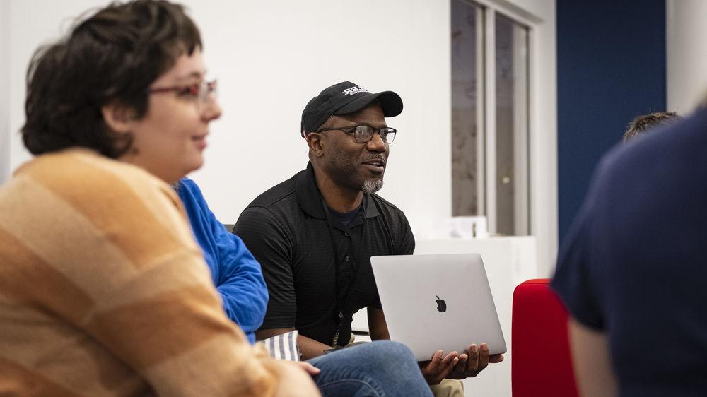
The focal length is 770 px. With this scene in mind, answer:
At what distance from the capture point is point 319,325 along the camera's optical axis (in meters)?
2.39

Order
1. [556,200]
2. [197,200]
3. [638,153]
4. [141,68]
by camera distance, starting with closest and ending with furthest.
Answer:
[638,153], [141,68], [197,200], [556,200]

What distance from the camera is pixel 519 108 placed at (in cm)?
633

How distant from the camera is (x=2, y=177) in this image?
219 cm

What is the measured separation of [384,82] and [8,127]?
7.88 ft

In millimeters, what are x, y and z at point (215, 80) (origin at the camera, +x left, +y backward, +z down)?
(220, -1217, -187)

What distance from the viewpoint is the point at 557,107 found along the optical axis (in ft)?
21.7

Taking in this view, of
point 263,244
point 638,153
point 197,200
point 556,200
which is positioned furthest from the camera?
point 556,200

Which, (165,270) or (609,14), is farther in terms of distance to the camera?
(609,14)

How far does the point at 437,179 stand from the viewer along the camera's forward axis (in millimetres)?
4805

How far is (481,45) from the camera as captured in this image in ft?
18.6

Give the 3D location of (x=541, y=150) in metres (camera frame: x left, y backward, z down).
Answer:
(-1.58, -6.45, -0.41)

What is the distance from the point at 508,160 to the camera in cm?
616

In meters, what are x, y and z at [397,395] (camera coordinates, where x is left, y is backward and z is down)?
(-0.08, -1.39, 0.36)

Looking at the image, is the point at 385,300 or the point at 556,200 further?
the point at 556,200

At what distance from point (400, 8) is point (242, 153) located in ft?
5.37

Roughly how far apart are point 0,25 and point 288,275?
110 cm

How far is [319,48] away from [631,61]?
3.61 meters

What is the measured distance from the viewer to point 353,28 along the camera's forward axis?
13.1 ft

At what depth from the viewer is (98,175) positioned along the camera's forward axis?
0.90 m

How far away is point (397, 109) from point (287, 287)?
799mm

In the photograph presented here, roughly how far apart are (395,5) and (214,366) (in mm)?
3755

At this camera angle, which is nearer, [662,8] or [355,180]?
[355,180]
